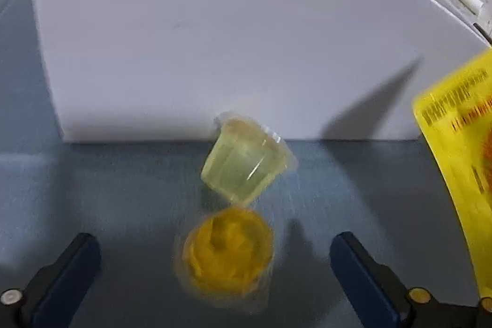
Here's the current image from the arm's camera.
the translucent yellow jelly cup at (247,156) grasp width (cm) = 3
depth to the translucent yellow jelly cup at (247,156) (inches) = 5
